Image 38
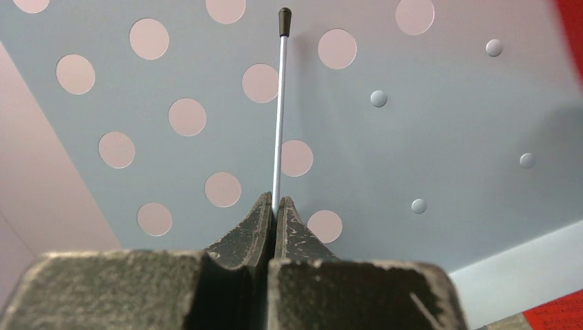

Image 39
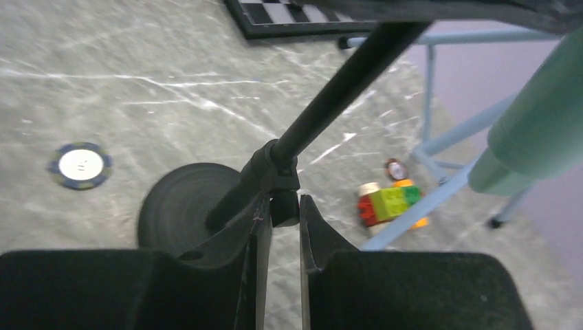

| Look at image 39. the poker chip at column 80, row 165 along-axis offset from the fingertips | 7 centimetres |
